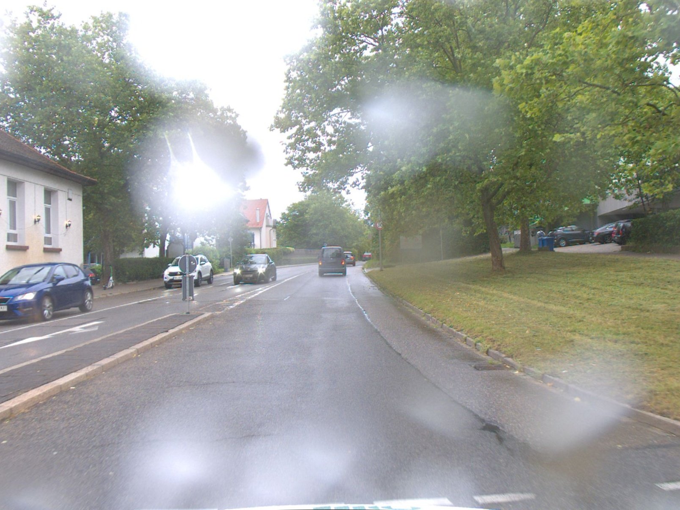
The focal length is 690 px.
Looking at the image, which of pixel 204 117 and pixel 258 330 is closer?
pixel 258 330

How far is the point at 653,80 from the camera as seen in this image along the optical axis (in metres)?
11.9

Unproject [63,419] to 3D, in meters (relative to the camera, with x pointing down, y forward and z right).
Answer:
(1.43, 6.27, -2.54)

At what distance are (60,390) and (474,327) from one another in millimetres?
7704

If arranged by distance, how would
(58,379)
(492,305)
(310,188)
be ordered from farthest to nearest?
1. (310,188)
2. (492,305)
3. (58,379)

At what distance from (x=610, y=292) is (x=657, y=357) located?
7.90 meters

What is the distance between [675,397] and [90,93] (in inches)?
1232

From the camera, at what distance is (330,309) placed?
18736mm

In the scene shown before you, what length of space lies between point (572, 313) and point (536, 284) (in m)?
6.48

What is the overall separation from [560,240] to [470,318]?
152 ft

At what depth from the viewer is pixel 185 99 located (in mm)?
35250

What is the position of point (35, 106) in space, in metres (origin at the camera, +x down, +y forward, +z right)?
(-6.68, 32.09, -14.30)

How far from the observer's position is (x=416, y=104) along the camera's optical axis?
76.7ft

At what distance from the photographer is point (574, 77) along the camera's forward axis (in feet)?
36.2

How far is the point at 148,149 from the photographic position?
34.9 metres

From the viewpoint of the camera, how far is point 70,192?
3094 centimetres

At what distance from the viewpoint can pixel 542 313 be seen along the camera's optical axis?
13.8m

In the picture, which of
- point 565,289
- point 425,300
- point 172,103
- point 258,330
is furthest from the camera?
point 172,103

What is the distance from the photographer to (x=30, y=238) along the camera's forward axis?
89.0 ft

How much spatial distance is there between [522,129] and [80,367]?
1499 cm

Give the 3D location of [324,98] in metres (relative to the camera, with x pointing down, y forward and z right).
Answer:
(-5.52, 25.44, -0.56)

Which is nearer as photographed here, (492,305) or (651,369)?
(651,369)
